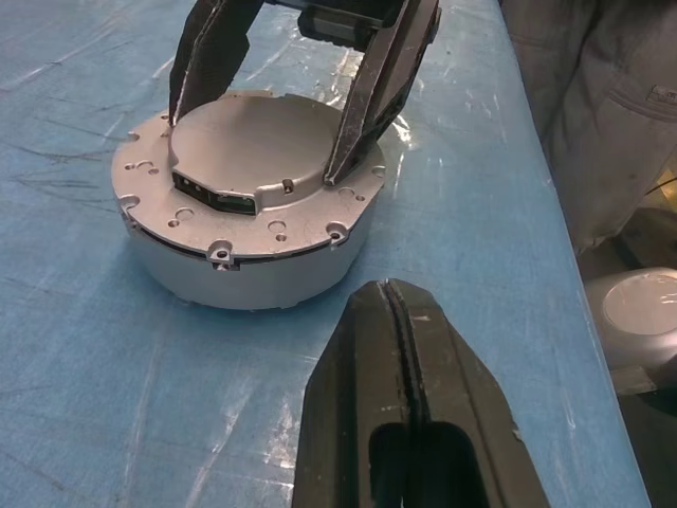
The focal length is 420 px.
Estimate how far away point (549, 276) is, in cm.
17.7
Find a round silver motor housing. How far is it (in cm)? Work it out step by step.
Location: (236, 222)
Endpoints: (117, 201), (373, 201)
Size in pixels = 373 - 117 = 256 px
True size ≈ 8.0 cm
Depth = focal length * true size / size in pixels = 420 * 8.0 / 256 = 13.1 cm
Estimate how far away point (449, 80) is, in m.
0.284
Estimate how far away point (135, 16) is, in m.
0.299
